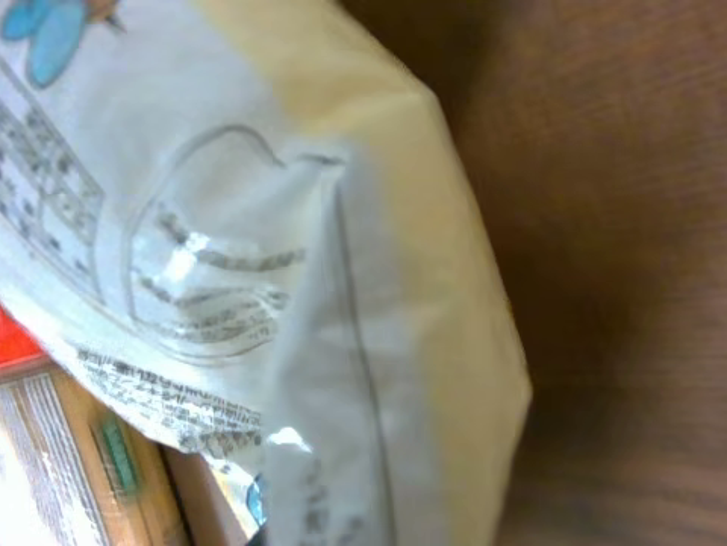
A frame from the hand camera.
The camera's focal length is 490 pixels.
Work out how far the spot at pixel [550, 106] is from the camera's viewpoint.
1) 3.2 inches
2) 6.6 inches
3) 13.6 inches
1)
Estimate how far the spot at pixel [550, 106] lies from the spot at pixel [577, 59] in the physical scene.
0.3 inches
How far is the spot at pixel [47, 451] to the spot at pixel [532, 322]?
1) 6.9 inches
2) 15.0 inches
1)
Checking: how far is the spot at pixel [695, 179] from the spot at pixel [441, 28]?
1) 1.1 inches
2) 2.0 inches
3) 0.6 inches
2)
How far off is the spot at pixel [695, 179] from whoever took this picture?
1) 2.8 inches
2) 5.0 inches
1)
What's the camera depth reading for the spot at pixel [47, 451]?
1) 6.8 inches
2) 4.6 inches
1)
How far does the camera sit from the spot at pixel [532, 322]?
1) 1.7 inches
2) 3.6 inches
2)
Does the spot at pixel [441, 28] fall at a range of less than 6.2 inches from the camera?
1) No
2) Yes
2)
